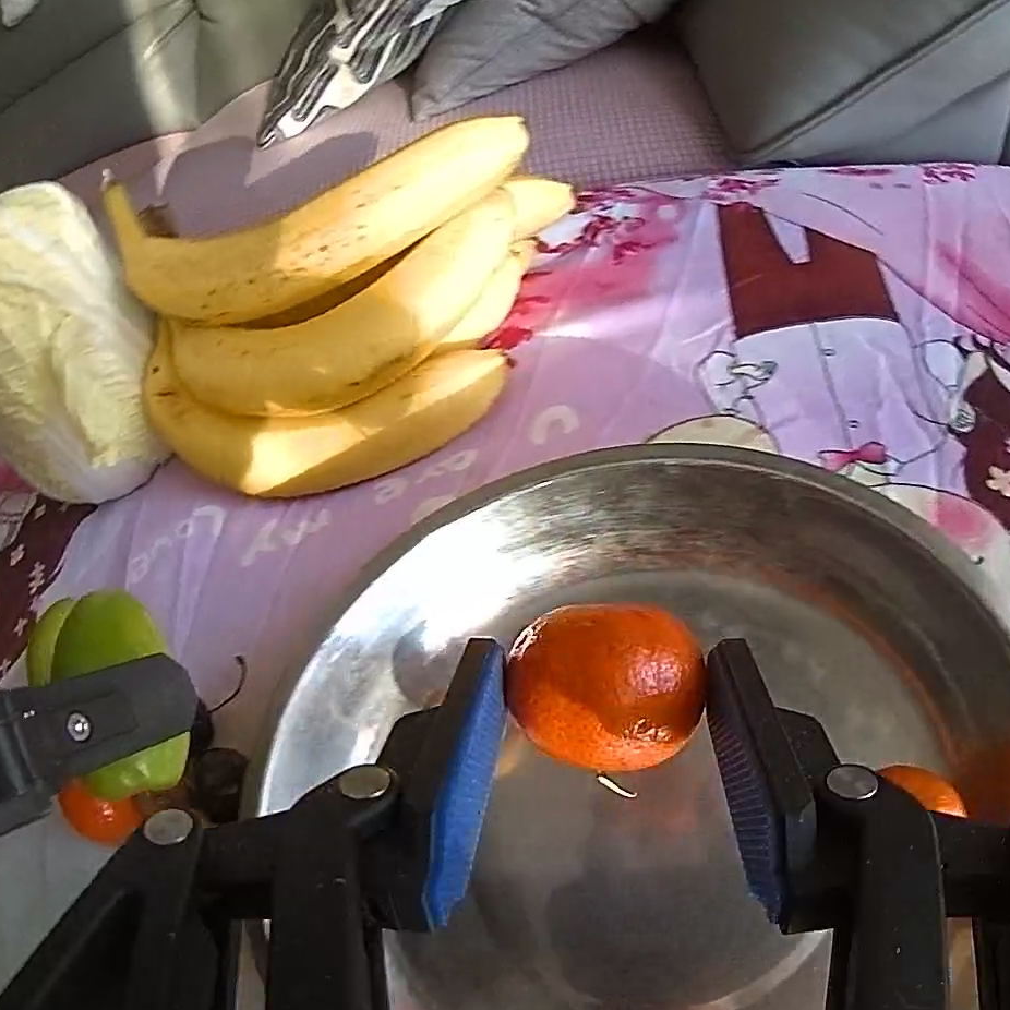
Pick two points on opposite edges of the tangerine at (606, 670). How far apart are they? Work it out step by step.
Physical size ≈ 3.1 cm
Endpoints: (606, 603), (606, 776)
Apparent size = 776 - 603 = 173 px
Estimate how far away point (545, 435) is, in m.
0.27
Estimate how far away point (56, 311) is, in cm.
19.7
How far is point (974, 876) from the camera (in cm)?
6.2
